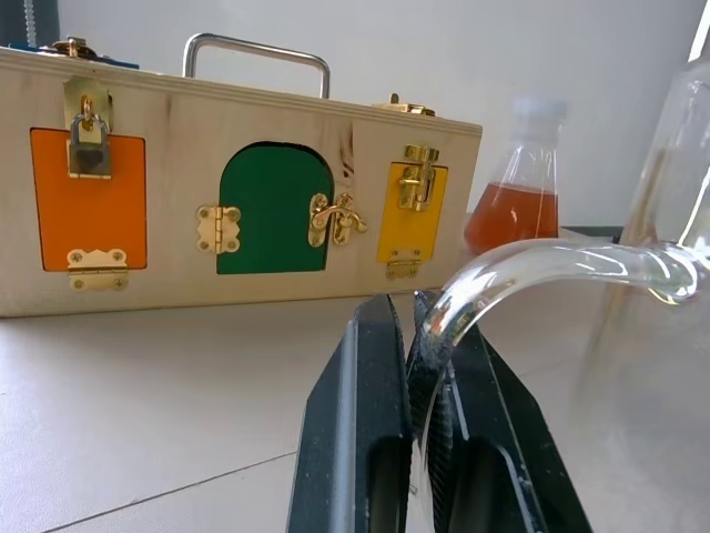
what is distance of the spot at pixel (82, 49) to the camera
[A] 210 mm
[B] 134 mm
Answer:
A
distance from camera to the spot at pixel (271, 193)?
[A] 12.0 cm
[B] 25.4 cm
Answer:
B
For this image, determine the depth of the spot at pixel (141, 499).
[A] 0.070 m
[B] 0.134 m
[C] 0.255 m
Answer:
B
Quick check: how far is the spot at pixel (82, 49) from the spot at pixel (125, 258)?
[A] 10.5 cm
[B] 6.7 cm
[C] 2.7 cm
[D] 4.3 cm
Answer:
A
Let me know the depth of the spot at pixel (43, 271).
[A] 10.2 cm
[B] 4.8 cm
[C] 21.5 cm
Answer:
C
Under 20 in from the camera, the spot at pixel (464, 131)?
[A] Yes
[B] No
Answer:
A
